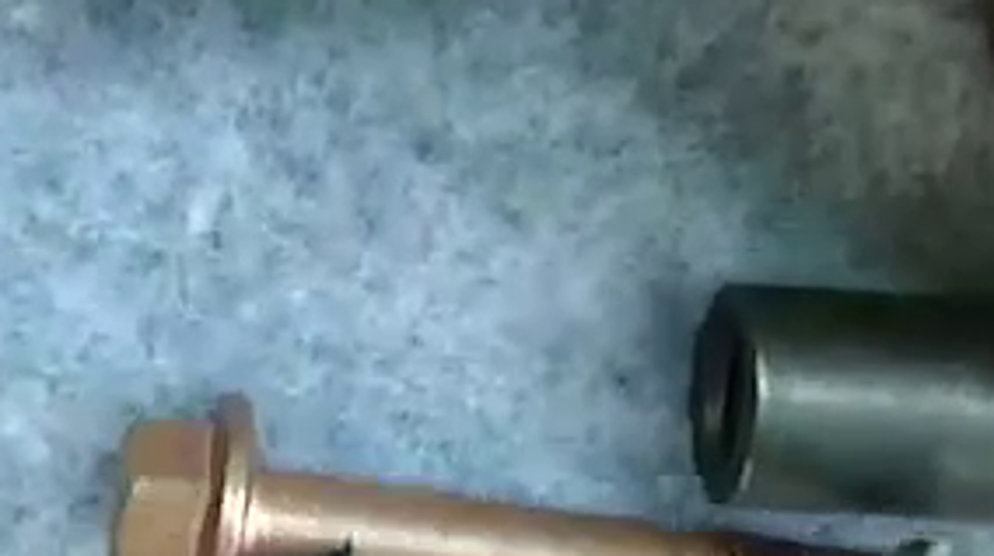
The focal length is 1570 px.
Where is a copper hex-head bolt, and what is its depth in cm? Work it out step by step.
Position in the image: (439, 550)
Edges: (120, 503), (762, 541)
Size in the image = √((762 - 120)² + (541 - 503)²) = 643 px
Physical size ≈ 5.2 cm
Distance = focal length × physical size / size in the image = 1570 × 5.2 / 643 = 12.7 cm
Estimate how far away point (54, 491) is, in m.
0.13
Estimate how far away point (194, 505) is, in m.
0.12
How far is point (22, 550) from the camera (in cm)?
13.1
